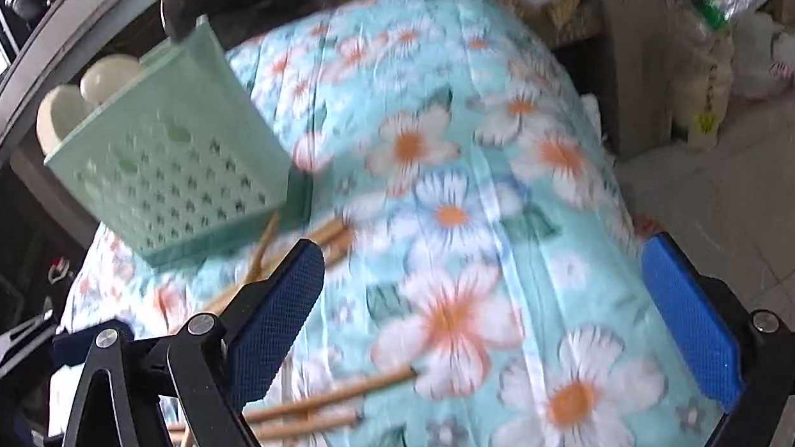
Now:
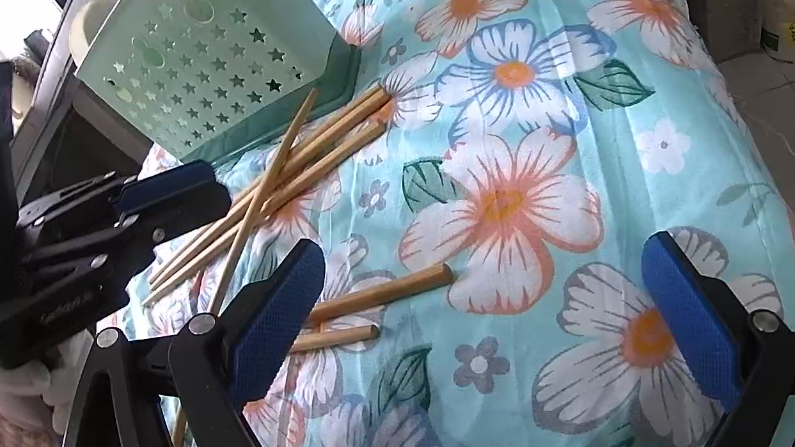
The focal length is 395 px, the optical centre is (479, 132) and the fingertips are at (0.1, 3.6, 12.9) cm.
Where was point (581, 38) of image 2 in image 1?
[504, 186]
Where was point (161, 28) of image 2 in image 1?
[139, 142]
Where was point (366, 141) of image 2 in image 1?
[330, 265]
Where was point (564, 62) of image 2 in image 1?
[491, 206]
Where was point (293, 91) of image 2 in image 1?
[256, 213]
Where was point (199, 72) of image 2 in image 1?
[171, 186]
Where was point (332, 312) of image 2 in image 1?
[318, 404]
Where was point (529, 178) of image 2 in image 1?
[468, 298]
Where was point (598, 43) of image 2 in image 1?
[518, 190]
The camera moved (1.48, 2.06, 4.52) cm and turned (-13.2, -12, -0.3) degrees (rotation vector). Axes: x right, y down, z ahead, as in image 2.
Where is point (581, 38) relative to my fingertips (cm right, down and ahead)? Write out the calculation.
In image 1: (504, 186)
Lens distortion: too large to triangulate
Depth ≈ 15.5 cm
Right of the camera ≈ 4.2 cm
Down from the camera ≈ -3.8 cm
Offset = (right, down, depth) - fingertips = (4.2, -3.8, 15.5) - (0.1, 3.6, 12.9) = (4.1, -7.4, 2.6) cm
Would the fingertips close on that exact spot? no
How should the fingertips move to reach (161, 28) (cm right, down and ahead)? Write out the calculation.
In image 1: (139, 142)
Lens distortion: significant, but it mostly cancels in the depth
Corrected for the turn = (139, 142) rotated by (13.2, 12, 0.3) degrees = (258, 53)
Parallax in x = 258 - 161 = 97 px
Pixels from centre = 258 - 479 = -221 px
Depth = (focal length * move right - pixels from centre * move ahead) / parallax = (395 * 1.48 - (-221) * 4.52) / 97 = (584.6 - (-998.92)) / 97 = 1583.52 / 97 = 16.3 cm
Right of the camera ≈ -18.0 cm
Down from the camera ≈ -5.9 cm
Offset = (right, down, depth) - fingertips = (-18.0, -5.9, 16.3) - (0.1, 3.6, 12.9) = (-18.1, -9.5, 3.4) cm
Would the fingertips close on that exact spot? no
